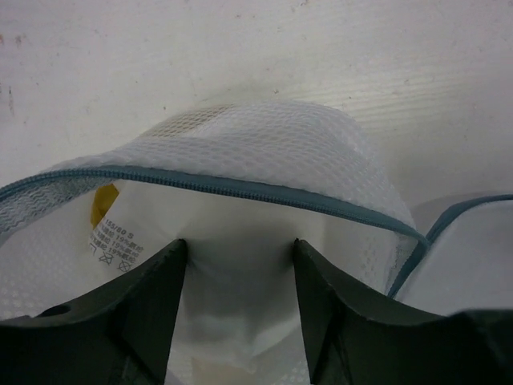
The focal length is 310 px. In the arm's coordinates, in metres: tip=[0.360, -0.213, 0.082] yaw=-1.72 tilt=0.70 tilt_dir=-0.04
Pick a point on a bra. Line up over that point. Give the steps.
Bra: at (240, 289)
Spot straight below the gripper: (244, 246)
Offset right in the picture ≈ -0.001 m
Offset up in the picture ≈ -0.019 m
Picture right, in the arm's axes = (cos(yaw), sin(yaw)) = (cos(-1.72), sin(-1.72)) = (-0.149, -0.989)
Picture up, in the arm's axes = (-sin(yaw), cos(yaw)) = (0.989, -0.149)
Move = offset right × picture right + offset up × picture up = -0.001 × (-0.149, -0.989) + (-0.019) × (0.989, -0.149) = (-0.019, 0.004) m
Goal = tip + move = (0.360, -0.213) + (-0.019, 0.004) = (0.341, -0.209) m
Length of the move = √((-0.019)² + 0.004²) = 0.019 m
Lined up already (within 0.02 m)? 0.019 < 0.02, so yes
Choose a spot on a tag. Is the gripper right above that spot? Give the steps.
Tag: at (116, 249)
Spot straight below the gripper: (244, 246)
Offset right in the picture ≈ -0.058 m
Offset up in the picture ≈ 0.000 m
Picture right, in the arm's axes = (cos(yaw), sin(yaw)) = (cos(-1.72), sin(-1.72)) = (-0.149, -0.989)
Picture up, in the arm's axes = (-sin(yaw), cos(yaw)) = (0.989, -0.149)
Move = offset right × picture right + offset up × picture up = -0.058 × (-0.149, -0.989) + 0.000 × (0.989, -0.149) = (0.009, 0.057) m
Goal = tip + move = (0.360, -0.213) + (0.009, 0.057) = (0.369, -0.156) m
Length of the move = √(0.009² + 0.057²) = 0.058 m
Lined up (within 0.02 m)? 0.058 ≥ 0.02, so no
